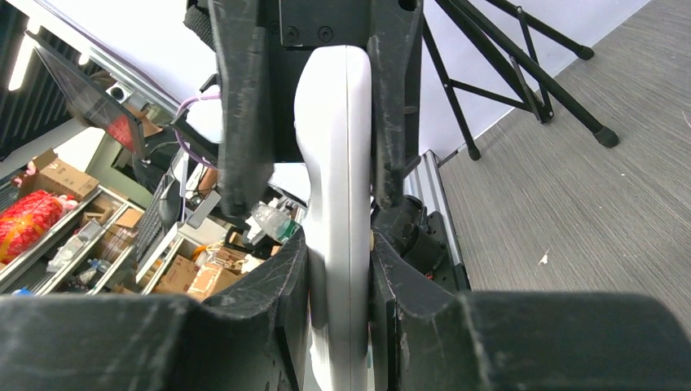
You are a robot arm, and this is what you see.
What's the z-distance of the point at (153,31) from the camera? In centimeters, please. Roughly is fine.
67 centimeters, roughly.
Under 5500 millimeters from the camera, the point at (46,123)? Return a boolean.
True
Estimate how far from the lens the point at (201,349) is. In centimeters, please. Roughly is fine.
4 centimeters or so.
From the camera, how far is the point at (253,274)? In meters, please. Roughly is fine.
Roughly 0.09 meters.
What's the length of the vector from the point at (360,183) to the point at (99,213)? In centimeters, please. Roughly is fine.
Approximately 425 centimeters.
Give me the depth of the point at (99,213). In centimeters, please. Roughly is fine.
353 centimeters, roughly.
